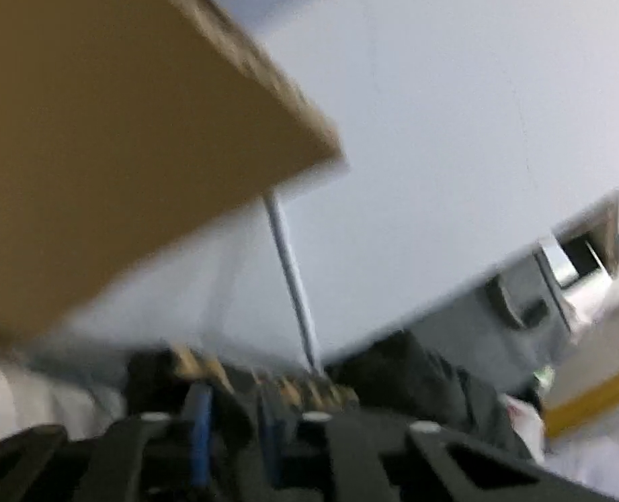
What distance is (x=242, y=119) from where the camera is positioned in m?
0.134

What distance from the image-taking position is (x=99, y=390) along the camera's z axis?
0.270 m

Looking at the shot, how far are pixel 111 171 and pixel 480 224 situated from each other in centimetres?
19.8

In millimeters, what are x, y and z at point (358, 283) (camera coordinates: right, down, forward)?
(27, 18, 280)

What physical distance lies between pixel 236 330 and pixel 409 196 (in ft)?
0.412

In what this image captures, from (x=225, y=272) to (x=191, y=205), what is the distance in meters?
0.092

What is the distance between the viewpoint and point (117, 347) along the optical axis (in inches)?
10.57

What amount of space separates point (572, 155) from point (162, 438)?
253 mm

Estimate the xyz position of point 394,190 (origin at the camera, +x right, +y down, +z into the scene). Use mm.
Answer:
(41, -29, 235)

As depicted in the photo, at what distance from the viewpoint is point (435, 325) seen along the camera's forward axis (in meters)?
0.481

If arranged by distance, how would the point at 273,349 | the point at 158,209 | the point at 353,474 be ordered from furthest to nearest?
the point at 273,349, the point at 158,209, the point at 353,474

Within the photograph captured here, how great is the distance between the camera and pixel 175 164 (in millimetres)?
146

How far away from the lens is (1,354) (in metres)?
0.215

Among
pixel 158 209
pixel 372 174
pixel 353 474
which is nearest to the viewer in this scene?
pixel 353 474

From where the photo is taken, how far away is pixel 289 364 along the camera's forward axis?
1.080 feet

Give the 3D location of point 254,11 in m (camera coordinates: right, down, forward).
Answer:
(-0.017, -0.086, 0.165)

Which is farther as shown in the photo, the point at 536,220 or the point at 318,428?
the point at 536,220

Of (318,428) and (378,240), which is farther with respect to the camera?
(378,240)

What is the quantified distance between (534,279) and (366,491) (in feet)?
1.597

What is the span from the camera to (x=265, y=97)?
0.129 meters

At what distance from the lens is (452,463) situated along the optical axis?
0.262 feet

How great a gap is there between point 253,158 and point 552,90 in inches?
6.39

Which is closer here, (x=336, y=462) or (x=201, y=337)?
(x=336, y=462)
